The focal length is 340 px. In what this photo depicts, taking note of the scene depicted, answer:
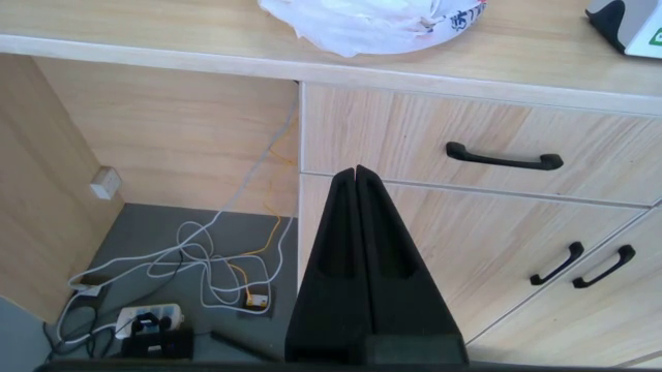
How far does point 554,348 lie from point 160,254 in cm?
117.0

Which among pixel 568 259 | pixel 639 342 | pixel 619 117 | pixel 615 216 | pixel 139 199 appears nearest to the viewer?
pixel 619 117

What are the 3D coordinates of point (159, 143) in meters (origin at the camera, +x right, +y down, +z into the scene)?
(-0.517, -0.151, 1.026)

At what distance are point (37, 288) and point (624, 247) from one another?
130.6cm

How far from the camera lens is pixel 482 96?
1.004 ft

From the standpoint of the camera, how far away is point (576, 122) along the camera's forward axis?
12.73 inches

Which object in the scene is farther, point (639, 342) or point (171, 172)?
point (171, 172)

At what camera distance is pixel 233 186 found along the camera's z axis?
3.806 feet

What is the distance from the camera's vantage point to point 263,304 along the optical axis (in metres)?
1.084

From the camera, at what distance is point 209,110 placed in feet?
3.019

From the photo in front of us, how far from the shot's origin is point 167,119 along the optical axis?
3.130 feet

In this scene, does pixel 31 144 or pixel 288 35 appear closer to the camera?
pixel 288 35

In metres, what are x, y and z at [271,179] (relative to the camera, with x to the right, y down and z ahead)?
(-0.196, -0.045, 1.120)

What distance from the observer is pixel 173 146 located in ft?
3.381

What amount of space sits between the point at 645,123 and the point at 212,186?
3.606 ft

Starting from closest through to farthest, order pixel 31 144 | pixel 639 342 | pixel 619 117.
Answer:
pixel 619 117 → pixel 639 342 → pixel 31 144

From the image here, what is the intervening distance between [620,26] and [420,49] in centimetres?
23.1

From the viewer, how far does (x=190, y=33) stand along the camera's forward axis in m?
0.319

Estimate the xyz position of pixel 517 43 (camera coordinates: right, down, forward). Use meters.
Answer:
(0.196, -0.157, 0.358)

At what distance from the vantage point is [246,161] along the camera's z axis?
1067 mm

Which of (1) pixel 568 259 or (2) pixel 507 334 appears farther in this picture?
(2) pixel 507 334

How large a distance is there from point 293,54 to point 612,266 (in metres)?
0.559

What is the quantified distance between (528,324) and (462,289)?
0.235 meters
